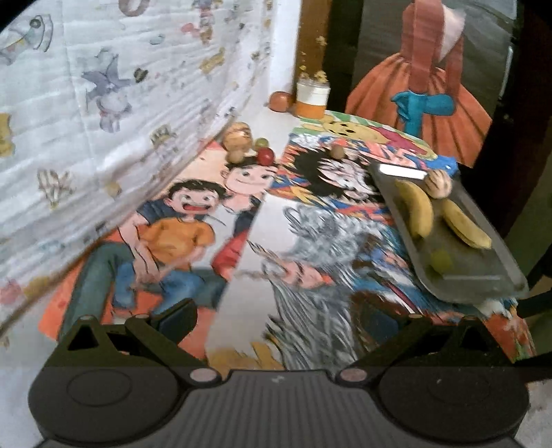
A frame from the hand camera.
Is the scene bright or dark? Mostly bright
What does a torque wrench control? How tightly a fastener is turned
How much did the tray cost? Can't tell from the photo
Hey, which is nearer the camera, the orange-and-white jar seen at <312, 98> or the pale round fruit seen at <438, 184>? The pale round fruit.
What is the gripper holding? Nothing
Is the red apple seen at <264, 156> at a shallower depth than the cartoon-printed cloth seen at <103, 120>? Write 1 for yes and 0 for no. 0
